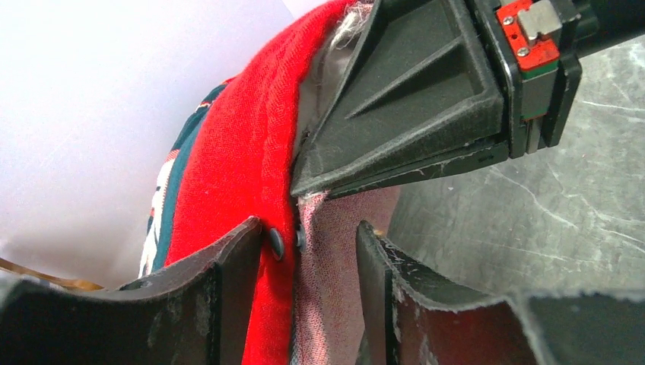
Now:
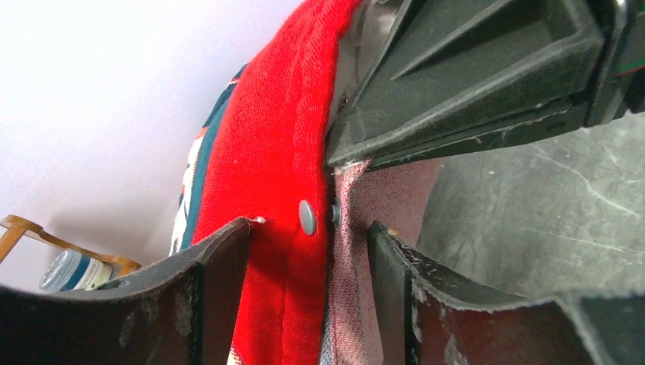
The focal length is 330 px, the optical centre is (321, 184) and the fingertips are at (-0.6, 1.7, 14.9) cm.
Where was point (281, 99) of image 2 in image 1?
[248, 136]
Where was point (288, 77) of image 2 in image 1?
[254, 115]
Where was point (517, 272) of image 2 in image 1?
[475, 283]
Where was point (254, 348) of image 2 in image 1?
out of view
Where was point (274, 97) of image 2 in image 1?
[242, 134]
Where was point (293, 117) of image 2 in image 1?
[261, 153]
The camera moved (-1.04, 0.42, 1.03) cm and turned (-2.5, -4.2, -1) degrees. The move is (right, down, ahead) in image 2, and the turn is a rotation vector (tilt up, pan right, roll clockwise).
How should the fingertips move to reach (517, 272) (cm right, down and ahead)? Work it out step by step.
Match in image 1: (475, 283)
Lens distortion: small, but there's too little parallax to triangulate reliably
Depth by eye ≈ 30.8 cm
Right of the camera ≈ 18.6 cm
Down from the camera ≈ 8.3 cm
From the fingertips = (right, down, depth) - fingertips = (18.6, 8.3, 30.8) - (-0.6, 1.7, 14.9) = (19.2, 6.6, 15.9) cm
Between the fingers? no
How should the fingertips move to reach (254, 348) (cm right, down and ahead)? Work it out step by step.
Match in image 1: out of view, so can't triangulate
Depth by eye ≈ 14.9 cm
Right of the camera = (x - centre x) · depth / focal length = (254 - 321) · 14.9 / 330 = -3.0 cm
Down from the camera = (y - centre y) · depth / focal length = (348 - 184) · 14.9 / 330 = 7.4 cm
From the fingertips = (right, down, depth) - fingertips = (-3.0, 7.4, 14.9) - (-0.6, 1.7, 14.9) = (-2.4, 5.7, 0.0) cm
Between the fingers? no
